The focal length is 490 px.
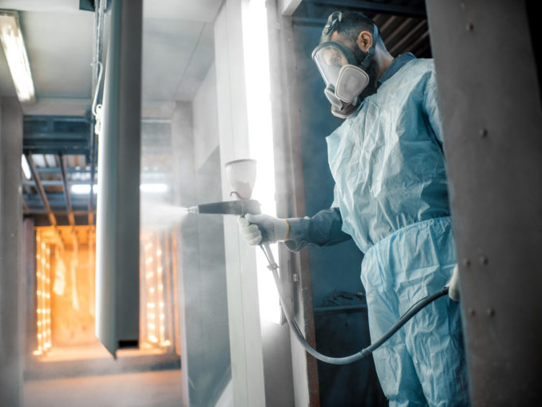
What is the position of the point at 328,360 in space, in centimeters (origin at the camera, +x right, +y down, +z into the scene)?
(19, 53, 164)

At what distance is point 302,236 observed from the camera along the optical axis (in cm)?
184

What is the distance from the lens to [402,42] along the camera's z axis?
3527mm

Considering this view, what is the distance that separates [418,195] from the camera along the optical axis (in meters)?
1.40

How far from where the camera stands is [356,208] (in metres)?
1.59

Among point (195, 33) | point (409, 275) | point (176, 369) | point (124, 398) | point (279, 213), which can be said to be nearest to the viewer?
point (409, 275)

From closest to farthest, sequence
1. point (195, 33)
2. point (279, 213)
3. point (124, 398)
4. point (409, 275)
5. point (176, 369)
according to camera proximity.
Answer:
point (409, 275), point (279, 213), point (195, 33), point (124, 398), point (176, 369)

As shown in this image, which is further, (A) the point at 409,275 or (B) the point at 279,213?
(B) the point at 279,213

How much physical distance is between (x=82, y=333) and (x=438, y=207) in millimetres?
9988

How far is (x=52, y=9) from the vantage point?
2742 mm

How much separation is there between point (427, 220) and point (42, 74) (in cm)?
395

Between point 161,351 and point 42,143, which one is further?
point 161,351

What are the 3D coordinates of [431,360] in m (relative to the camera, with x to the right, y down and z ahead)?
(0.42, 0.42, 1.31)

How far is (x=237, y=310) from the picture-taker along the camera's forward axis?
2588 millimetres

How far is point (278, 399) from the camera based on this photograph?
2.14 metres

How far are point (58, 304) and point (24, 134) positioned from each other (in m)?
5.73

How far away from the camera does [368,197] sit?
155 centimetres

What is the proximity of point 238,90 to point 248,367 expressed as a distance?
55.0 inches

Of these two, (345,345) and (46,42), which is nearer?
(345,345)

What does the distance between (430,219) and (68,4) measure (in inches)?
93.2

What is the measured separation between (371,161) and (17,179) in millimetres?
3802

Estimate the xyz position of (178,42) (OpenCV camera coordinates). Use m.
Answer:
(-0.69, -1.19, 3.57)

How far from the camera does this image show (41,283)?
839cm
